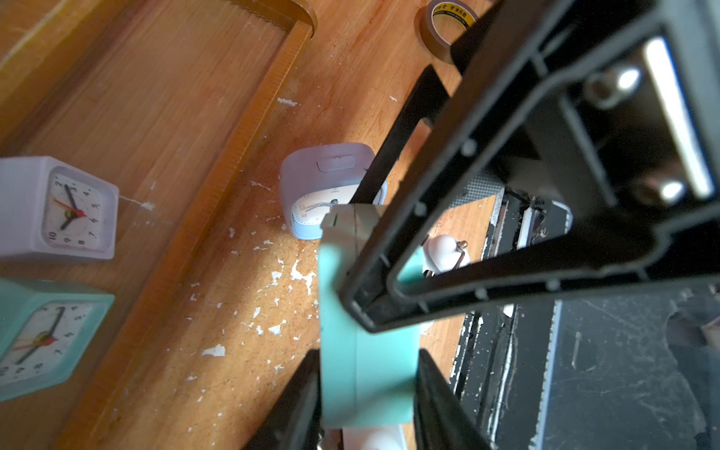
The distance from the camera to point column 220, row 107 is 10.8 inches.
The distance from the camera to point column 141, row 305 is 7.9 inches.
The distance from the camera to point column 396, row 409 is 3.4 inches.
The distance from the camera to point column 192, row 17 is 11.5 inches.
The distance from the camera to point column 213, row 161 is 10.2 inches.
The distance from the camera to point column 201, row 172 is 10.0 inches.
